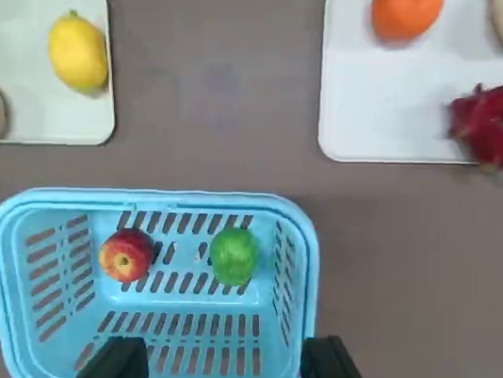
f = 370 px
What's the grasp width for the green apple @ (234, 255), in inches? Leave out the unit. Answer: 2.6
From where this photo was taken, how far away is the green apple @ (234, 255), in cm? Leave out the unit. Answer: 46.1
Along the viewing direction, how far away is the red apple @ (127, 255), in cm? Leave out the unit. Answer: 47.1
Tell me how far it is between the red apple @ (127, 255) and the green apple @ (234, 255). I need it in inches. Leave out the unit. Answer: 5.5
